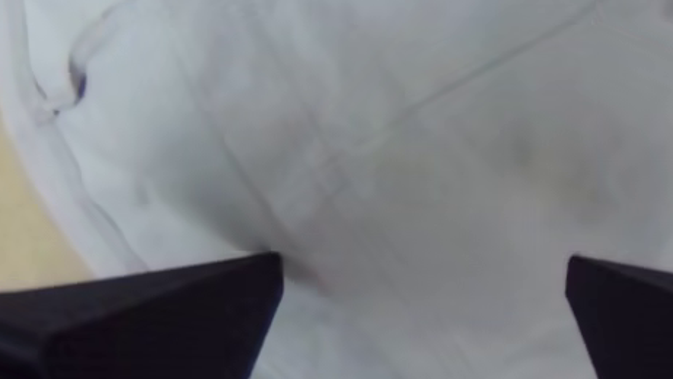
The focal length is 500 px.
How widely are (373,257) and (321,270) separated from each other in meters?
0.02

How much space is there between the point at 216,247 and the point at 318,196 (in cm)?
3.5

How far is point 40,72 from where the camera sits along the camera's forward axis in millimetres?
138

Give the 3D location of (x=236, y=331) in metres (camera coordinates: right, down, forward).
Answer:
(-0.021, 0.029, 0.100)

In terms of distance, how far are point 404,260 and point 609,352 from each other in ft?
0.24

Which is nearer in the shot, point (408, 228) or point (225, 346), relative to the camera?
point (225, 346)

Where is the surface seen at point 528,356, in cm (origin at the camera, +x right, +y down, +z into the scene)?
(6.2, 5.8, 15.5)

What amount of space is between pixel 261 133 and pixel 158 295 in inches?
3.04

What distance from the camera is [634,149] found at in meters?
0.14

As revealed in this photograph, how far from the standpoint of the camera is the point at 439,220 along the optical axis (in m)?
0.15

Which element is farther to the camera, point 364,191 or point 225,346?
point 364,191

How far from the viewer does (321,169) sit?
0.475 feet

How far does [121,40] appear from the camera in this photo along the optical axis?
13.6 cm

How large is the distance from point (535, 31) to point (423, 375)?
118 millimetres

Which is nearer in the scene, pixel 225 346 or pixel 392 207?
pixel 225 346

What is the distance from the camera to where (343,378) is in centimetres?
16.4

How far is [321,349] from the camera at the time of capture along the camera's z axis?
16.0 centimetres

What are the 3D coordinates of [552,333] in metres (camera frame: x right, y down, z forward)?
(0.070, 0.050, 0.152)

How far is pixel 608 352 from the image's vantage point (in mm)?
87

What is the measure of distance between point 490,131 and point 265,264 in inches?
2.98

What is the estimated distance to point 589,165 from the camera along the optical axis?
146 mm
